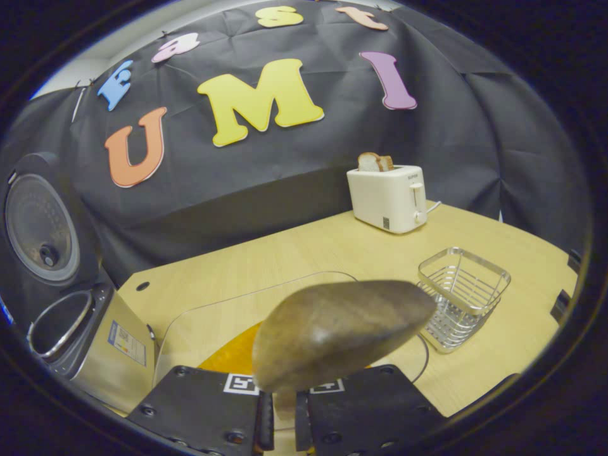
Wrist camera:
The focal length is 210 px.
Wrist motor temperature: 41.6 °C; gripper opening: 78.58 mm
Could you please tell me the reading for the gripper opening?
The gripper opening reads 78.58 mm.

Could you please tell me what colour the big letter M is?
The letter M is yellow.

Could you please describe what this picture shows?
A black gripper is holding up a brown object over a wooden table with a toaster, a wire basket and an appliance with an open lid, in front of a dark cloth decorated with big letters.

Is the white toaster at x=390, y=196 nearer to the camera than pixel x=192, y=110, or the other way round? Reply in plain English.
The white toaster at x=390, y=196 is in front.

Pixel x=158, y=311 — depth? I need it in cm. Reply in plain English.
That's 33 cm.

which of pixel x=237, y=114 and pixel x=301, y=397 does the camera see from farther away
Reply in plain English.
Pixel x=237, y=114 lies farther out.

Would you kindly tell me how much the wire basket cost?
I'm sorry, but the price of the basket can't be told from the photo.

